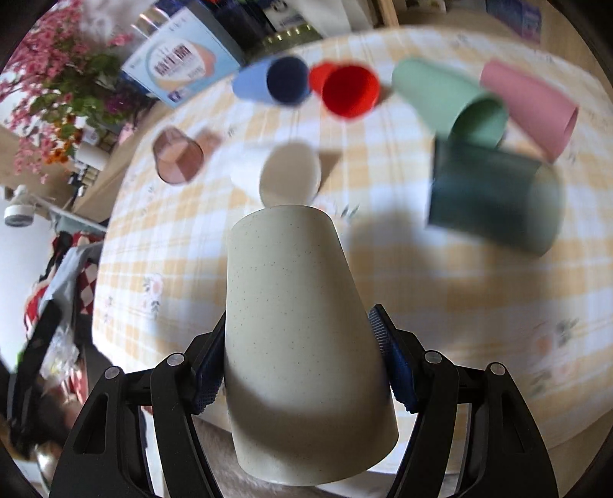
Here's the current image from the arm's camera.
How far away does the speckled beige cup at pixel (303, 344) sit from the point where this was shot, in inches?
About 2.9 inches.
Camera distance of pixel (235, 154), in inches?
It's roughly 10.9 inches from the lens.
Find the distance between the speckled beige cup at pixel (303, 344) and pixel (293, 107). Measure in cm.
Around 29.0 centimetres, point to point.
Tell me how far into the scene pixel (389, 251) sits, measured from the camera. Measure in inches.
The depth is 6.7 inches.
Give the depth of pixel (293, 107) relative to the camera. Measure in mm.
263 millimetres.
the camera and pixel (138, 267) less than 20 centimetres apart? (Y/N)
N
